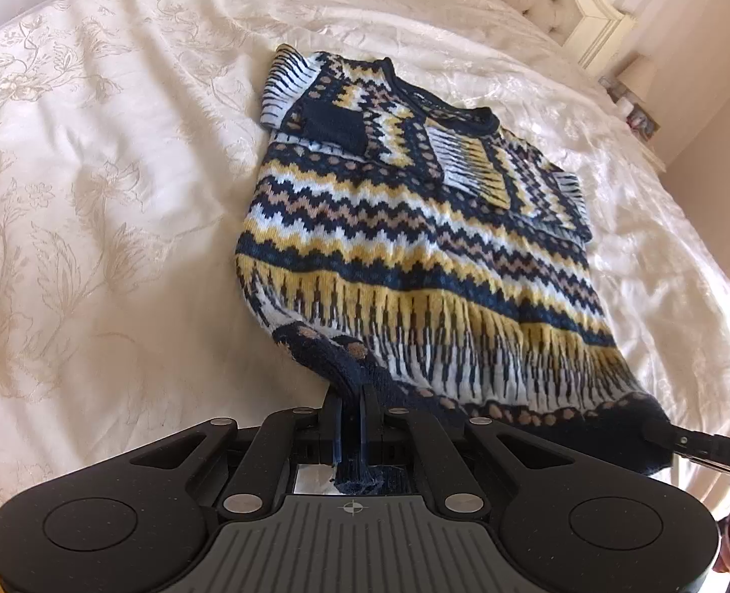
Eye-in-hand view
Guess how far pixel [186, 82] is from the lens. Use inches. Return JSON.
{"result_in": 12}
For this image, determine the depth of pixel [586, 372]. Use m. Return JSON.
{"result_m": 0.30}
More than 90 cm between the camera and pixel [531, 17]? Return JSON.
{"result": true}
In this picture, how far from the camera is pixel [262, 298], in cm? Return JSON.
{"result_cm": 22}
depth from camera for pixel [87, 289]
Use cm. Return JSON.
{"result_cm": 19}
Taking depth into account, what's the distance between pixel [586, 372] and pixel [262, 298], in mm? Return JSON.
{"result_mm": 291}
